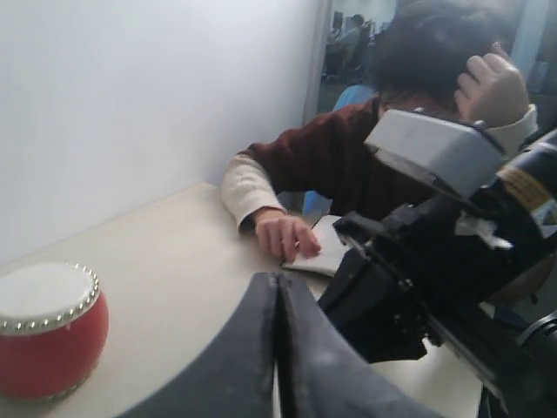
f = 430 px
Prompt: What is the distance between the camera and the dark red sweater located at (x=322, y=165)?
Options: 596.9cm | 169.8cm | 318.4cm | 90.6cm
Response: 90.6cm

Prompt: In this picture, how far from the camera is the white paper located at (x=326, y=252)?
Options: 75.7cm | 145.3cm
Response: 75.7cm

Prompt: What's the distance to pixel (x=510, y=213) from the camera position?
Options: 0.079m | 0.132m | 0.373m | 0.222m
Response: 0.222m

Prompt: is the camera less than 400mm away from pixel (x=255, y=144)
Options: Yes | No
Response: No

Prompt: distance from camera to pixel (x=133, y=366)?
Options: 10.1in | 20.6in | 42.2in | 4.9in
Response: 20.6in

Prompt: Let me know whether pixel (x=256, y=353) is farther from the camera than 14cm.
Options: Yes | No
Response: No

